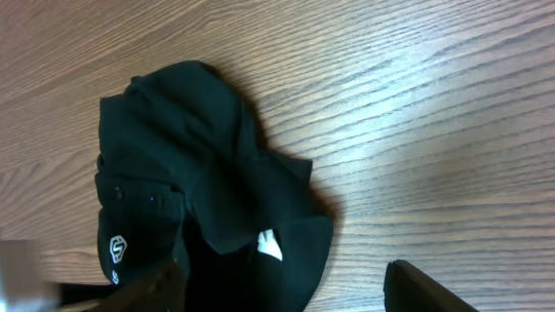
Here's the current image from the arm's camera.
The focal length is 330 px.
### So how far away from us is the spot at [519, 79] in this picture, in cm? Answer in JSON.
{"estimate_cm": 22.9}

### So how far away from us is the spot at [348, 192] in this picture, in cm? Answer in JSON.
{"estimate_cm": 28.7}

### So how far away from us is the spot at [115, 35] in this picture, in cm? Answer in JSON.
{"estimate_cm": 36.5}

